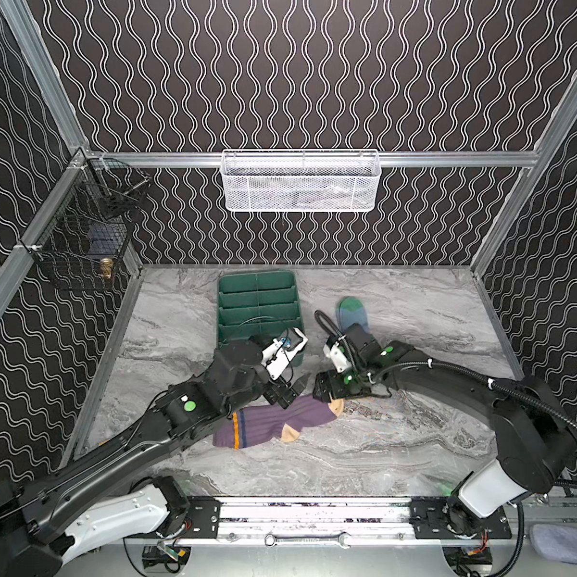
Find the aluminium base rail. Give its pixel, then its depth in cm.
(254, 522), 77.0 cm
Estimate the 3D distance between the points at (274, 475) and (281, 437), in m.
0.08
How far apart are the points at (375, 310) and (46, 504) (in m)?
0.92
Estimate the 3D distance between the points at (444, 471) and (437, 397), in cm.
37.5
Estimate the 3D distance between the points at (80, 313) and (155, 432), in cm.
63.0
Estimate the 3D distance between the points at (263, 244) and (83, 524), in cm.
89.2
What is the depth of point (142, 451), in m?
0.47
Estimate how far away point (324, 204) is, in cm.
91.8
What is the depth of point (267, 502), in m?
0.79
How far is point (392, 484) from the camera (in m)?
0.81
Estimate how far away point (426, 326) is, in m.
1.09
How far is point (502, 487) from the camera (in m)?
0.55
